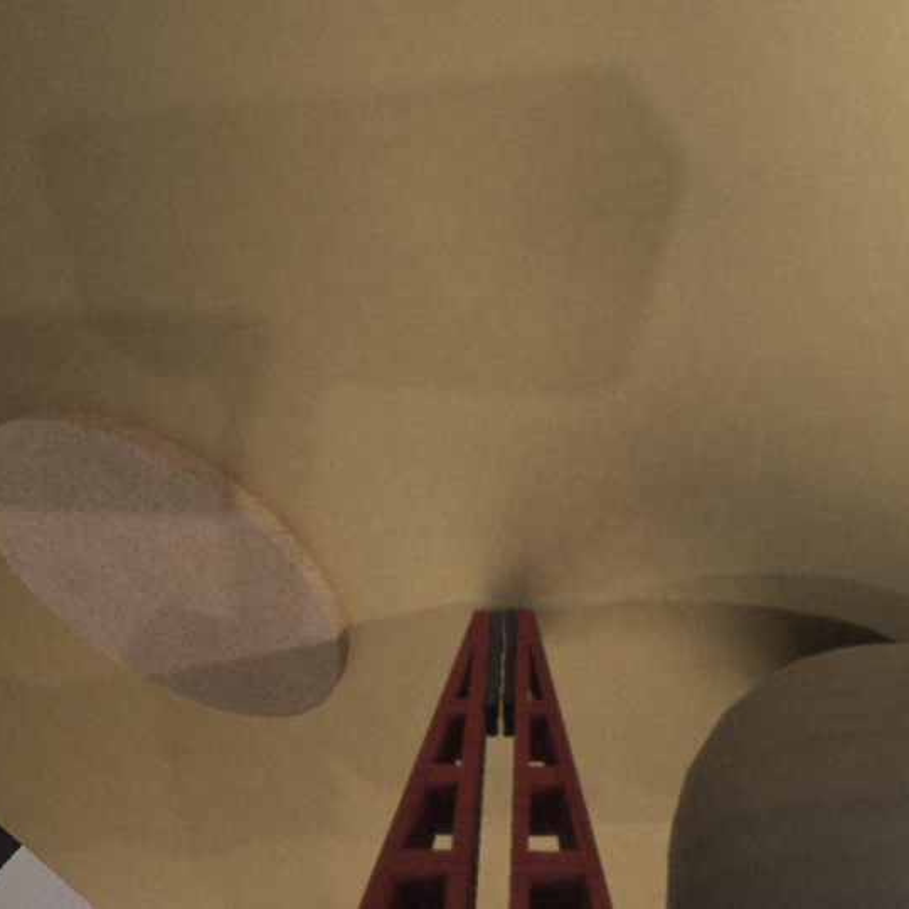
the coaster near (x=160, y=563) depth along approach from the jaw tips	0.7 inches
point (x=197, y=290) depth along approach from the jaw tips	0.7 inches
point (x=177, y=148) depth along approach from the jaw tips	0.7 inches
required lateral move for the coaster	left
